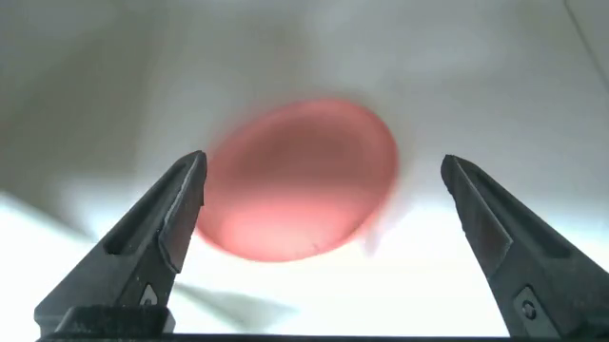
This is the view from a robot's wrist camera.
From where the picture was taken, the point at x=511, y=135 is about 25.0 cm away.
The 3D distance between the point at x=511, y=135 and the point at x=571, y=183 comes to 5.5 cm.
The distance between the lens and the point at x=571, y=183 is 21.3 cm.
From the camera's viewpoint, the farther of the point at x=523, y=116 and the point at x=590, y=201 is the point at x=523, y=116.
Of the pair the point at x=240, y=313 and the point at x=84, y=291, the one farther out is the point at x=240, y=313.
